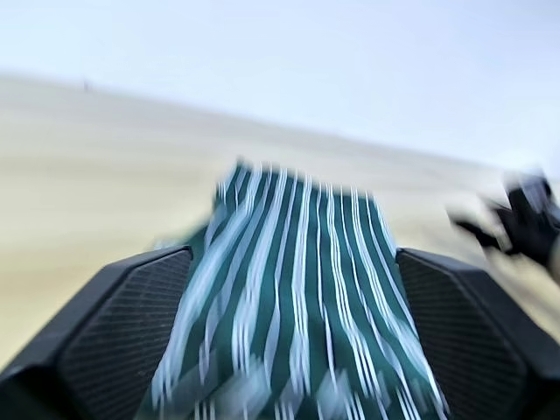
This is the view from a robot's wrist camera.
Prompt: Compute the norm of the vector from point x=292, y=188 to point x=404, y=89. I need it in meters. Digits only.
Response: 0.58

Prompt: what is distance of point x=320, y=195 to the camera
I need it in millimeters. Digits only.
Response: 395

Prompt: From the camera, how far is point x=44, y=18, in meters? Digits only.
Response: 0.42

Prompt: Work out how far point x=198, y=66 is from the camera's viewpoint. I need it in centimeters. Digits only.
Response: 56

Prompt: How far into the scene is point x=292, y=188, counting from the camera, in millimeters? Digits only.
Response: 384

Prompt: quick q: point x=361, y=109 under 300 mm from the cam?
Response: no

